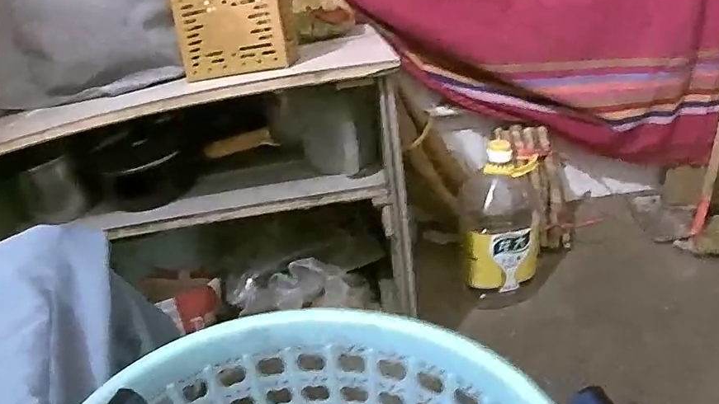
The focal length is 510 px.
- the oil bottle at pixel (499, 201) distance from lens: 0.95m.
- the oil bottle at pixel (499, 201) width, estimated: 0.15m.
